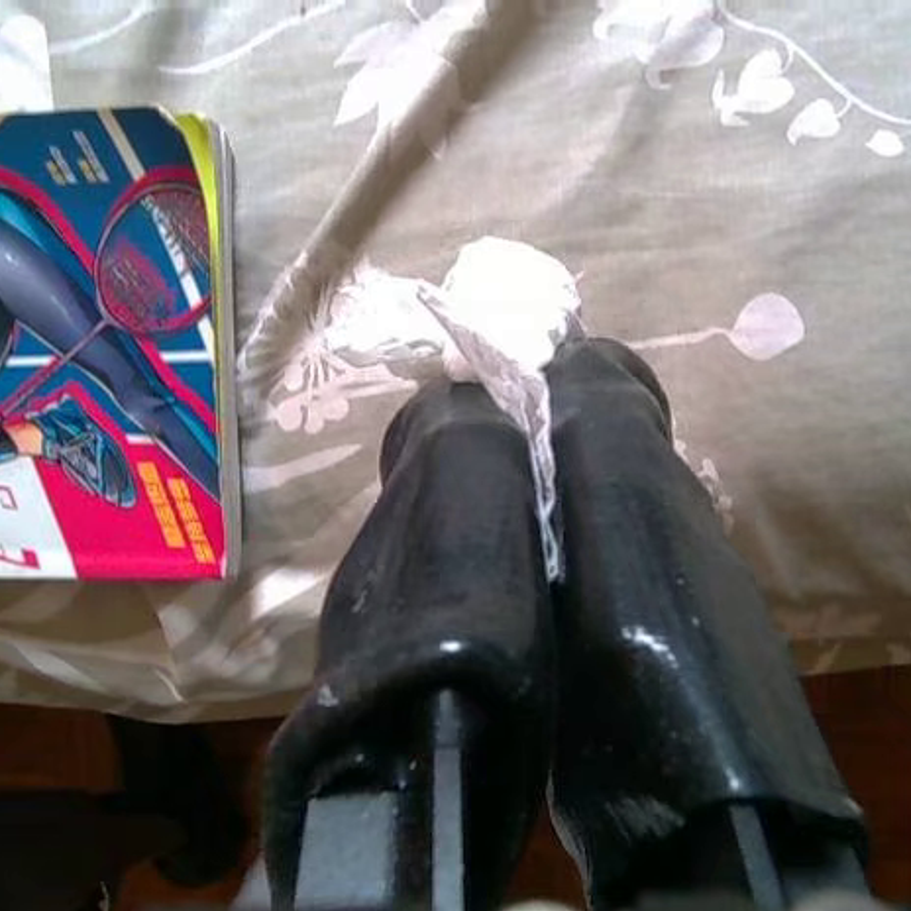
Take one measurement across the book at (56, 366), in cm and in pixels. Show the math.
Actual span ≈ 15.2 cm
Edges: (56, 112), (56, 578)
Span in the image = 578 − 112 = 466 px
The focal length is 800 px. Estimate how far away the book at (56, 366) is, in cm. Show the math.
Depth = focal length × actual span ÷ span in the image = 800 × 15.2 ÷ 466 = 26.1 cm
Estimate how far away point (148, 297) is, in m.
0.259
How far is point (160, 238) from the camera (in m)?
0.257
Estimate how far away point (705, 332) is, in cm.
24.6
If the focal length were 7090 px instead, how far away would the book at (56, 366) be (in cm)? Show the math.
Depth = focal length × actual span ÷ span in the image = 7090 × 15.2 ÷ 466 = 231.3 cm
